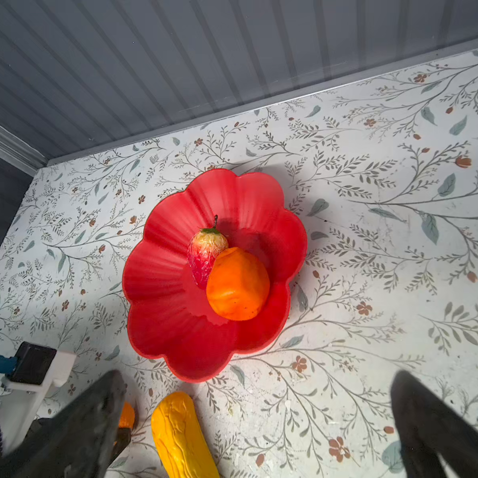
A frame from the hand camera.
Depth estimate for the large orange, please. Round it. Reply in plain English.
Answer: That's 11 inches.
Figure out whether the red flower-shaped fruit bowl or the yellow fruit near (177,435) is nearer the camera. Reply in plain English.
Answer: It's the yellow fruit.
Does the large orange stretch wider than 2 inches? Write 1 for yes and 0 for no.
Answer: 1
